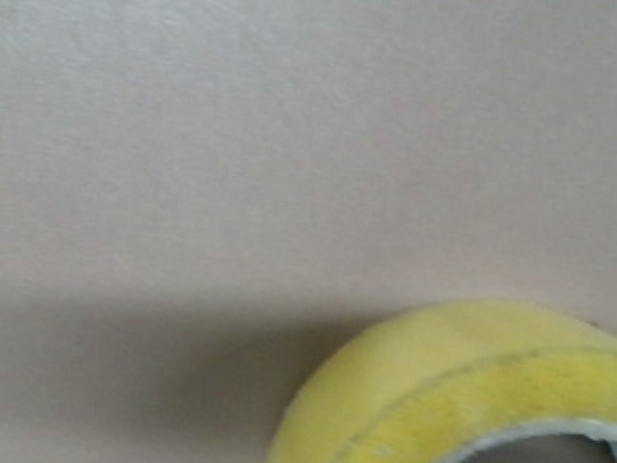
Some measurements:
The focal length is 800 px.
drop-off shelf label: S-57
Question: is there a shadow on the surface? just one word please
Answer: yes

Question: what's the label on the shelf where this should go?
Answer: S-57

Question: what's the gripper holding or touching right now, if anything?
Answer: nothing that i can see

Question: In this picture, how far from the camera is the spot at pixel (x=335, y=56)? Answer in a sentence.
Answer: The camera sees the spot at pixel (x=335, y=56) at a depth of 18.8 cm.

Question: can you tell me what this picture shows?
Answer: a yellow roll of tape, partly cut off at the bottom right, sits on a plain greyish surface and casts a soft shadow to its left.

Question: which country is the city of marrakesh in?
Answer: marrakesh is in morocco.

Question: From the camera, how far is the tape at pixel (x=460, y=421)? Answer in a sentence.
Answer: Looking through the camera, the tape at pixel (x=460, y=421) is about 15.1 cm away.

